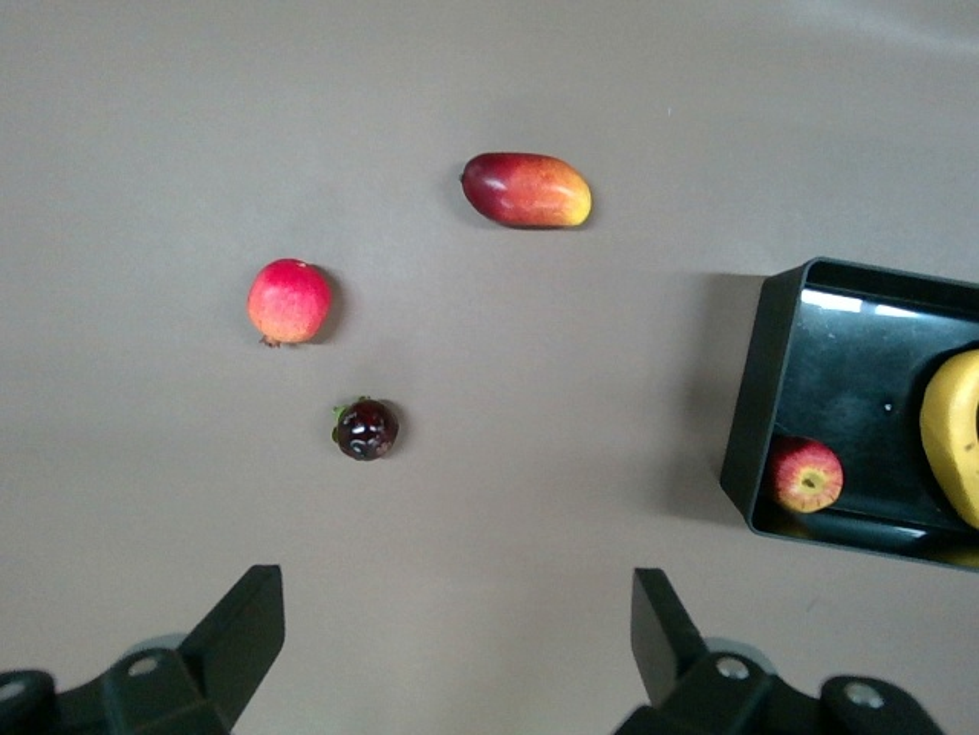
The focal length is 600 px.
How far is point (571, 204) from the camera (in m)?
0.54
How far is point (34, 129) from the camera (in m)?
0.59
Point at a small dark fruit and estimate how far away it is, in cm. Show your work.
Pixel: (364, 432)
Edges: (361, 460), (369, 398)
Size in pixels = √((369 - 361)² + (460 - 398)²) = 63 px
Actual size ≈ 6.1 cm
Distance from the camera = focal length · actual size / size in pixels = 600 · 6.1 / 63 = 58.1 cm
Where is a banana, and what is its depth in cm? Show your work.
Pixel: (950, 406)
Edges: (949, 359), (949, 499)
Size in pixels = 499 - 359 = 140 px
Actual size ≈ 13.8 cm
Distance from the camera = focal length · actual size / size in pixels = 600 · 13.8 / 140 = 59.1 cm
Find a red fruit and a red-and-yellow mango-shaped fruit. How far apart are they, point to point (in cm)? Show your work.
Red fruit: pixel (291, 291), depth ≈ 53.6 cm
Red-and-yellow mango-shaped fruit: pixel (517, 190), depth ≈ 52.9 cm
Offset in the image plane ≈ 22.3 cm
Depth offset = 53.6 - 52.9 = 0.7 cm
Straight-line distance = √(offset in the image plane² + depth offset²) = √(22.3² + 0.7²) = 22.3 cm
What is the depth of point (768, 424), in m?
0.51
